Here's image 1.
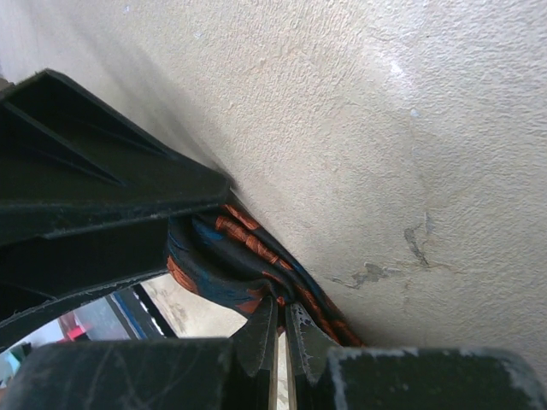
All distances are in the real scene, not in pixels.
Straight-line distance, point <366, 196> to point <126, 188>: 84 millimetres.
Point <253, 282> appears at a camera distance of 149 millimetres.
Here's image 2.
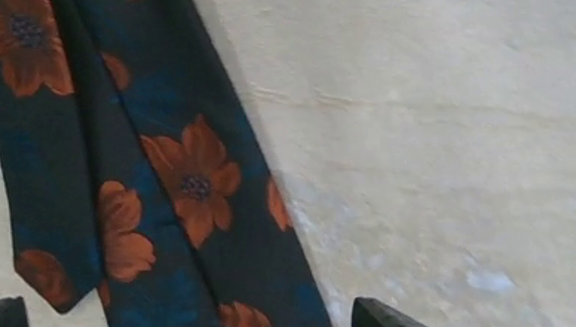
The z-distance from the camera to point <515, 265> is 232 millimetres.
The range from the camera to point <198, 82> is 199 millimetres.
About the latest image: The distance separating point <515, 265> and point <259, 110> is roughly 103 millimetres.
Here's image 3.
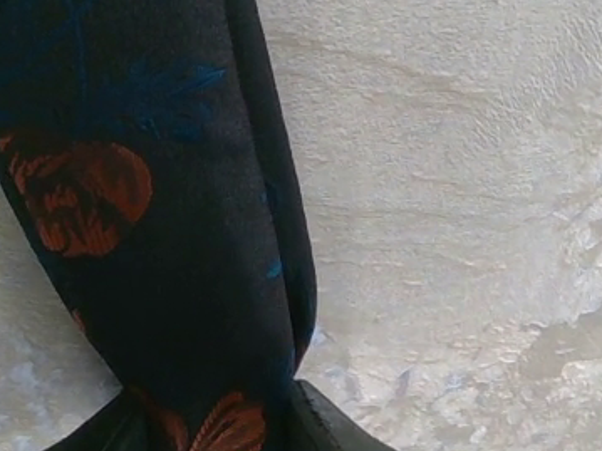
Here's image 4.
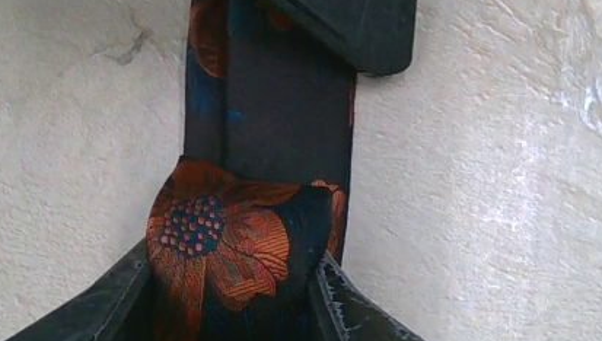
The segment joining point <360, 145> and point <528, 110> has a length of 47 millimetres.
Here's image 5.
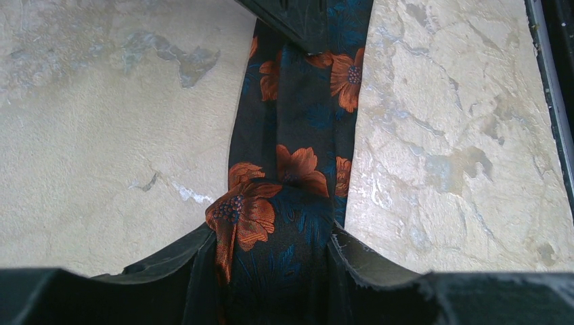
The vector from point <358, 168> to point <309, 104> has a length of 48 millimetres.
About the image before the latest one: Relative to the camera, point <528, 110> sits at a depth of 174 millimetres.
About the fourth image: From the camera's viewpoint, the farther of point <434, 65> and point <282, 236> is point <434, 65>.
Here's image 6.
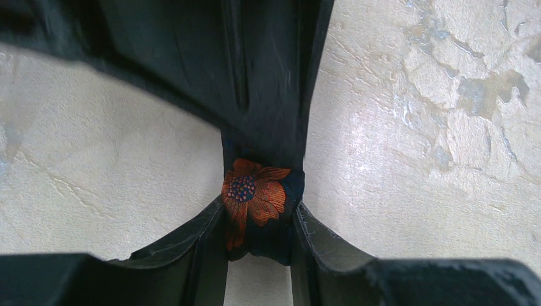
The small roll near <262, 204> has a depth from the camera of 117 millimetres.
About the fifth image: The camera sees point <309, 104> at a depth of 165 millimetres.
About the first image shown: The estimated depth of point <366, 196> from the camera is 106 millimetres.
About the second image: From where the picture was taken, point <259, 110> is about 208 millimetres away.
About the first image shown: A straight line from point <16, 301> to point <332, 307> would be 122 millimetres long.
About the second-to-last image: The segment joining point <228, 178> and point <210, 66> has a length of 76 millimetres.
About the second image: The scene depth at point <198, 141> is 206 millimetres.
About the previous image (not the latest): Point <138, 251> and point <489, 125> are 228 millimetres apart.
